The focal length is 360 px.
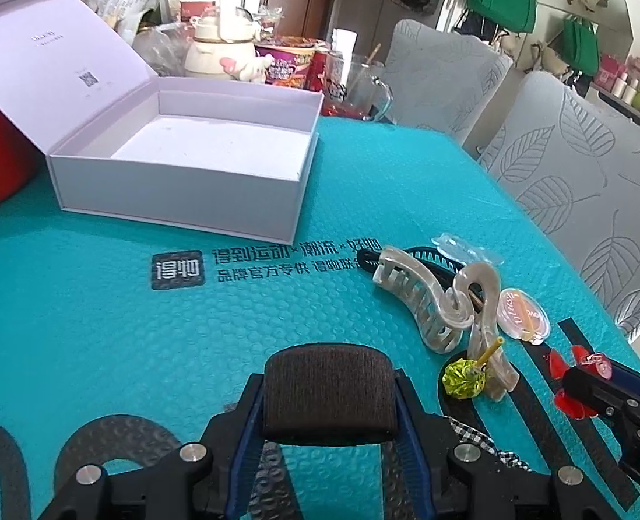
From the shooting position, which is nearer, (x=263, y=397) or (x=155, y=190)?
(x=263, y=397)

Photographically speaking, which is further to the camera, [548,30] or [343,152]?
[548,30]

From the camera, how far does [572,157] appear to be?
1.477 feet

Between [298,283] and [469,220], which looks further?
[469,220]

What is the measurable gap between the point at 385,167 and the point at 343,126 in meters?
0.097

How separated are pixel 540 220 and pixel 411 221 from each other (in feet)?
0.957

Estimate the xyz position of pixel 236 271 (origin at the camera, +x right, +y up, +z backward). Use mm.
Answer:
(-59, -8, -248)

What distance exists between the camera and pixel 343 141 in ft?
1.429

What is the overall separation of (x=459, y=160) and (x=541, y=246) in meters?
0.171

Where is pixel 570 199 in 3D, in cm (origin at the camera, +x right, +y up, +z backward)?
(38.2, 10.2, -44.6)

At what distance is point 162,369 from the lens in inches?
7.10

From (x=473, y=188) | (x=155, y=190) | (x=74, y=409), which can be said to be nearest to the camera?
(x=74, y=409)

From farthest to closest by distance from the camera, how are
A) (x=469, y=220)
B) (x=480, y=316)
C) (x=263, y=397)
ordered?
(x=469, y=220), (x=480, y=316), (x=263, y=397)

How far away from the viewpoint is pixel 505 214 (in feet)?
1.254

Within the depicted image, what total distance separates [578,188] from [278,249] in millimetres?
472

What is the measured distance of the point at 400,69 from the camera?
0.882 m

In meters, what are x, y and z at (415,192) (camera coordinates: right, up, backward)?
(0.106, 0.077, -0.385)

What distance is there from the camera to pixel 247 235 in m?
0.274

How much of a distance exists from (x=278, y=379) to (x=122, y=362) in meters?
0.134

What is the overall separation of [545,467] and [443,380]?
0.096m

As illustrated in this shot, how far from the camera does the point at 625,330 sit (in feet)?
1.153

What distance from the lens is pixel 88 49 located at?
29.1cm

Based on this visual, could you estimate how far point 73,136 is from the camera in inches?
10.04
